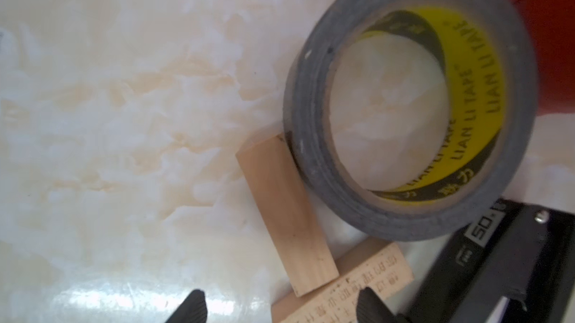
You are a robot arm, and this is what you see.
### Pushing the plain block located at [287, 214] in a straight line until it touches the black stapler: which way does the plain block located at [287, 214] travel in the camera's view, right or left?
right

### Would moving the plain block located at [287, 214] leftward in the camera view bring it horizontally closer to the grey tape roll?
no

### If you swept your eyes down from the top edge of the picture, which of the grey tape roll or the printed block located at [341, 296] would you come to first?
the grey tape roll

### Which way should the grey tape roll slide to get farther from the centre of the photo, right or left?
right

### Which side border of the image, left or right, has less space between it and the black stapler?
right

